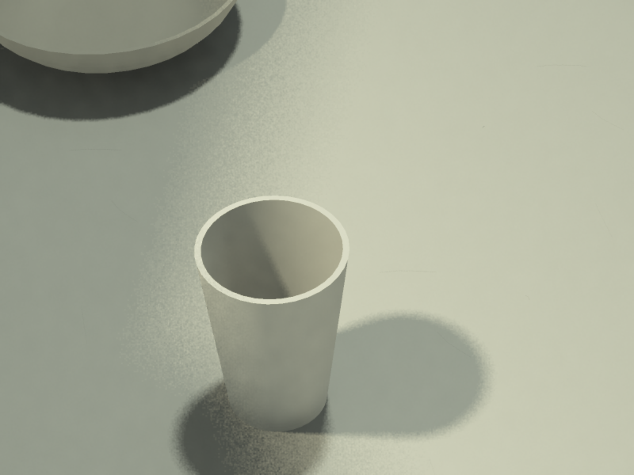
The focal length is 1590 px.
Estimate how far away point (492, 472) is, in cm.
76.6
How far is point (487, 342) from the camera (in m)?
0.826
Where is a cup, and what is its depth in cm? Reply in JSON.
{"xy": [273, 333], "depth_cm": 72.3}
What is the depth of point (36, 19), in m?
1.026
